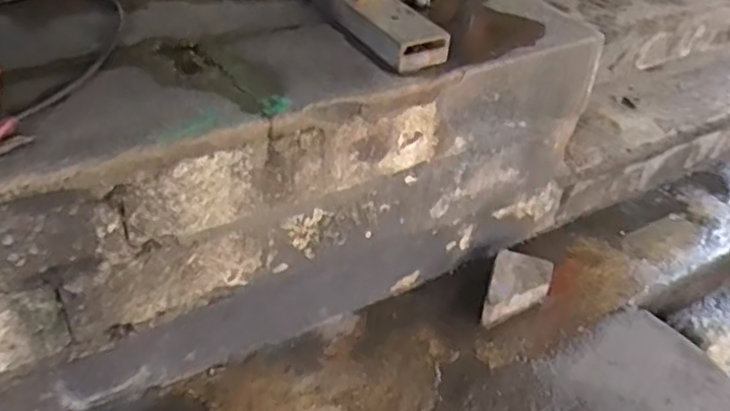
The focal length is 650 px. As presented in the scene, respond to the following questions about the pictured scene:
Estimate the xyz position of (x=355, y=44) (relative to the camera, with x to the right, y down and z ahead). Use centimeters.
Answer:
(-2.0, -33.8, 136.8)

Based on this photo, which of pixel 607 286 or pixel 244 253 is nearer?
pixel 244 253

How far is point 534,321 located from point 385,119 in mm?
668

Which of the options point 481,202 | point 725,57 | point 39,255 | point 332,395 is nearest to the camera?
point 39,255

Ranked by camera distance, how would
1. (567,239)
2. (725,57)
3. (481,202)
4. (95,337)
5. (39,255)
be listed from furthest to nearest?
(725,57), (567,239), (481,202), (95,337), (39,255)

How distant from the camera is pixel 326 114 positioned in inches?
48.10

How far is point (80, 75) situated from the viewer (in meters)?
1.17

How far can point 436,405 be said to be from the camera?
141.1 cm

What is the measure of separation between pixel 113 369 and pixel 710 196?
1.73 m

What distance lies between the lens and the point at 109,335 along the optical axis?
1.22 meters

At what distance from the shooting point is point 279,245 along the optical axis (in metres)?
1.34

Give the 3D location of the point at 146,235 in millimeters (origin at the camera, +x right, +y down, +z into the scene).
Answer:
(-386, 53, 1155)

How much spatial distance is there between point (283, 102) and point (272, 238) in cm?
28.3

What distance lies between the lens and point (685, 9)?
2024 mm

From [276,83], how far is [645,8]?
4.252ft

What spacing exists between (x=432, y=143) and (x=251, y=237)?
0.43 m

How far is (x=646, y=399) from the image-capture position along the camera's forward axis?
1442 mm

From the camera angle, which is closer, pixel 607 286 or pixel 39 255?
pixel 39 255

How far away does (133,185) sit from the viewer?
42.63 inches

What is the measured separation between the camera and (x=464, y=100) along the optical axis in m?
1.37

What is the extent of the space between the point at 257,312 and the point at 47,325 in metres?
0.42

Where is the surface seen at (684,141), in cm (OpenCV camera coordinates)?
(95.6, -19.0, 195.2)

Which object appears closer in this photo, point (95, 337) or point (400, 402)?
point (95, 337)
